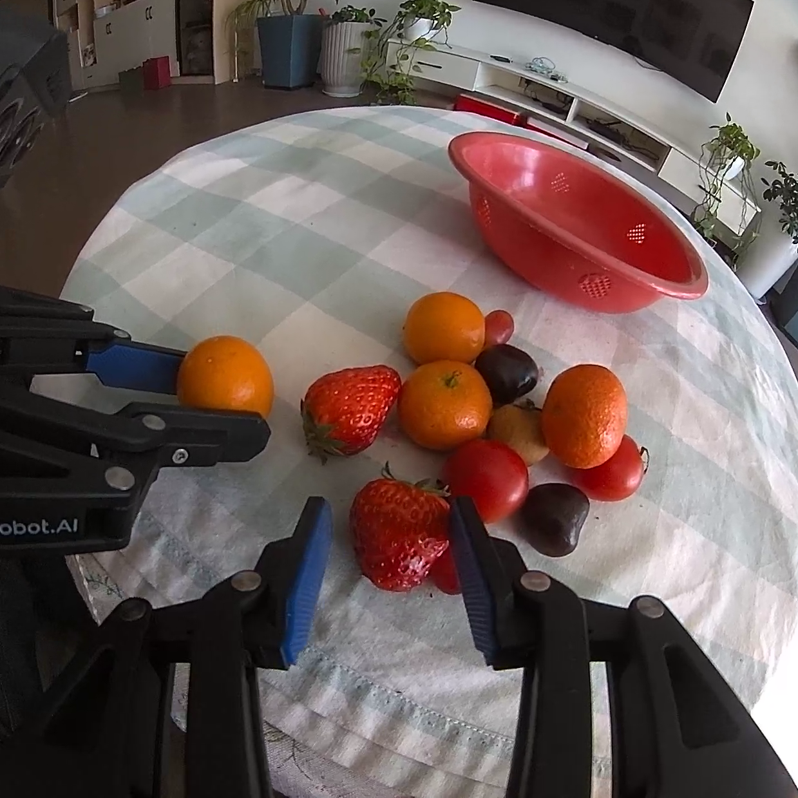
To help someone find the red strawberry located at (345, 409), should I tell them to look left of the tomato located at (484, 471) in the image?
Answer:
yes
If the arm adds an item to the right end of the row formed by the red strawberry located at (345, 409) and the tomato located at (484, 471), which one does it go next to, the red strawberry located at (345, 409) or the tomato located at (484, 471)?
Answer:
the tomato
